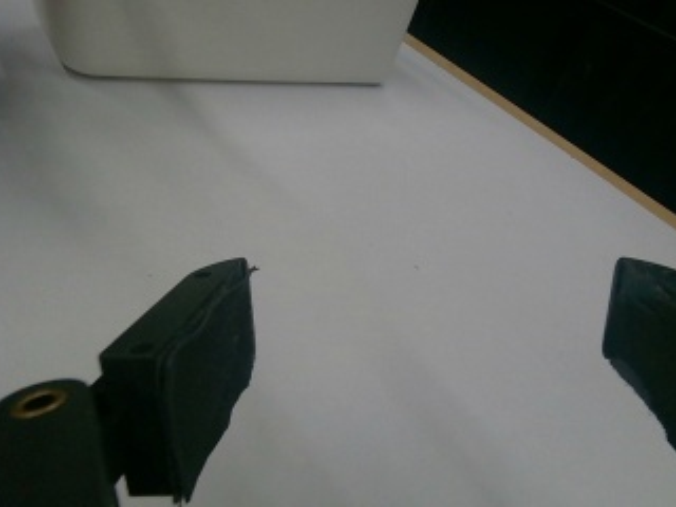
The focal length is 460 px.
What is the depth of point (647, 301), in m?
0.085
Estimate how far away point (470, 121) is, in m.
0.448
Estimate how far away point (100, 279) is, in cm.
18.6
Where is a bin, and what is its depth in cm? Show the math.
Pixel: (227, 32)
Edge pixels: (51, 42), (400, 42)
Apparent span = 400 − 51 = 349 px
Physical span ≈ 25.7 cm
Distance from the camera = focal length × physical span ÷ apparent span = 460 × 25.7 ÷ 349 = 33.9 cm
